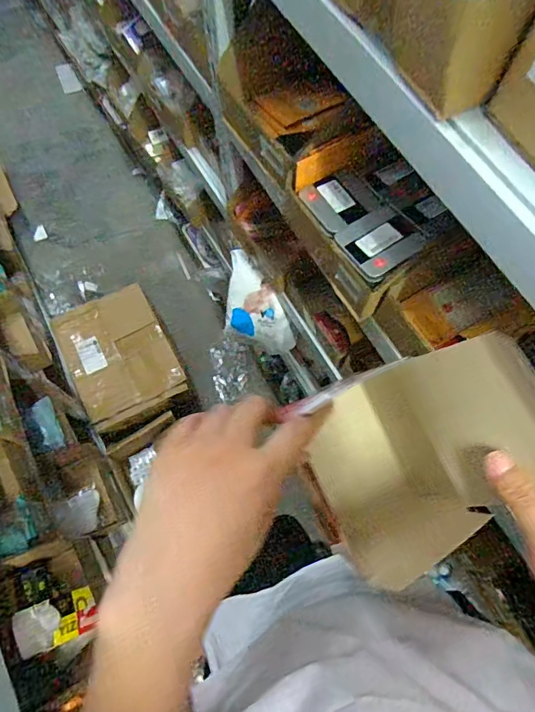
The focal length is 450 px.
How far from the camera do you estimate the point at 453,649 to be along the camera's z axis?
13.64 inches

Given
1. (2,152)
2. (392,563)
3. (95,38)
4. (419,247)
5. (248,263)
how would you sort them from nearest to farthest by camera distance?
1. (392,563)
2. (419,247)
3. (248,263)
4. (95,38)
5. (2,152)

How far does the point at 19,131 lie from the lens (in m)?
2.04

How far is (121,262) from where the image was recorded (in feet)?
7.58

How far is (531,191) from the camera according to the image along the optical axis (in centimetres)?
32.5

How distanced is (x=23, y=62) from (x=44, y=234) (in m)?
0.81

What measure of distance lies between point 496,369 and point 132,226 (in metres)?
2.33

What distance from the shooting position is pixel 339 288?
2.016 feet

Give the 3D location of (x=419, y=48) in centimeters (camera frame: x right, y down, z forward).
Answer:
(11.3, -22.8, 33.3)

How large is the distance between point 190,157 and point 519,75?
931 mm

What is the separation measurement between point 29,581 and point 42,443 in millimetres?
443

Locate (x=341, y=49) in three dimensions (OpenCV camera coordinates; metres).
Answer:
(0.067, -0.279, 0.408)

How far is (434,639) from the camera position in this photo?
0.36m

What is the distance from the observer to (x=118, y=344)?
1.60m

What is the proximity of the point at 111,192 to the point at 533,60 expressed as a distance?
227.5cm

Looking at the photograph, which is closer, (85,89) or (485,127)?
(485,127)

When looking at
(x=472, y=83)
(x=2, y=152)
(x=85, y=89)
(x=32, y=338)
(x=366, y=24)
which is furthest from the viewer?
(x=85, y=89)

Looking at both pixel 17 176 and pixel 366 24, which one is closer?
pixel 366 24

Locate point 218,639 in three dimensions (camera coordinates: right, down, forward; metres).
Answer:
(-0.057, 0.334, 0.527)

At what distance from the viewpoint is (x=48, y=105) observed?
2.13 metres

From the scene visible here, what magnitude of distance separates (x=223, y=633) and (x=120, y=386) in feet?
3.85

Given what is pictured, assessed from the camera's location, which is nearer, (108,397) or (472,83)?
(472,83)

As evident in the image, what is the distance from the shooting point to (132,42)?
113.0 cm
